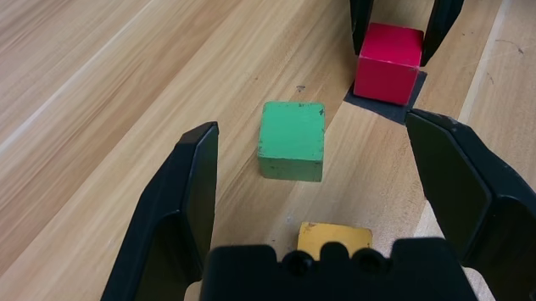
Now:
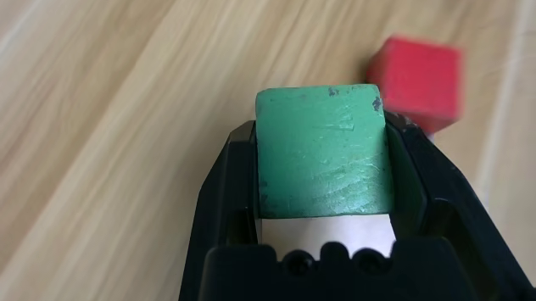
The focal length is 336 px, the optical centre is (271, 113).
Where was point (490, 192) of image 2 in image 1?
hidden
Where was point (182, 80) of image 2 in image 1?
[225, 65]
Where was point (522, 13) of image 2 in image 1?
[494, 26]
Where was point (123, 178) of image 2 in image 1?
[175, 125]
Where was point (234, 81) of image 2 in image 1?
[262, 67]
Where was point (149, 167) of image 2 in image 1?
[195, 119]
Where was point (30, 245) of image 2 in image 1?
[107, 163]
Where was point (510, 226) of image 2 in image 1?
hidden
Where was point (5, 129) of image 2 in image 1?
[103, 91]
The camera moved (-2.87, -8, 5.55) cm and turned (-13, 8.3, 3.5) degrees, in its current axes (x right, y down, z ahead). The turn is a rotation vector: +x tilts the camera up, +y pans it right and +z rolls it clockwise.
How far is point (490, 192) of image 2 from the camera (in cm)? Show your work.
In image 1: hidden, so can't triangulate
Depth ≈ 19.1 cm
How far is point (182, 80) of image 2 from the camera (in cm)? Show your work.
In image 1: (225, 65)
Lens distortion: small
With the camera's turn undone = (225, 65) rotated by (13, -8.3, -3.5) degrees = (164, -15)
Parallax in y = -15 − 80 = -95 px
Pixels from centre = -15 − 113 = -128 px
Depth = (focal length × move down − pixels from centre × move ahead) / parallax = (336 × (-8) − (-128) × 5.55) / (-95) = (-2688 − (-710.4)) / (-95) = -1977.6 / (-95) = 20.8 cm
